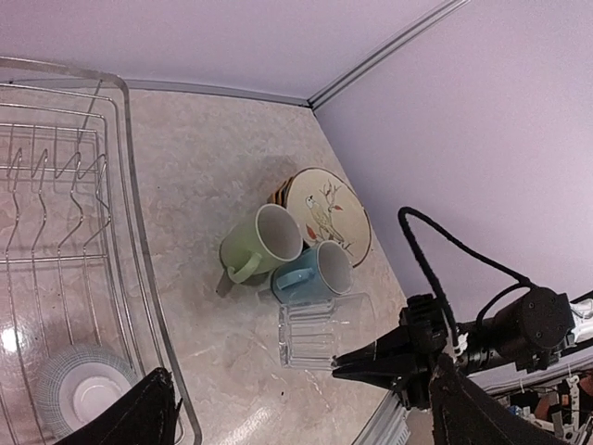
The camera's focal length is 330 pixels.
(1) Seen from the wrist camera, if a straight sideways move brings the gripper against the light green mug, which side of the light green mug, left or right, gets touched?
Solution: Right
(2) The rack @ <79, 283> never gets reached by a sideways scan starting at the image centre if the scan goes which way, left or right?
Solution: Right
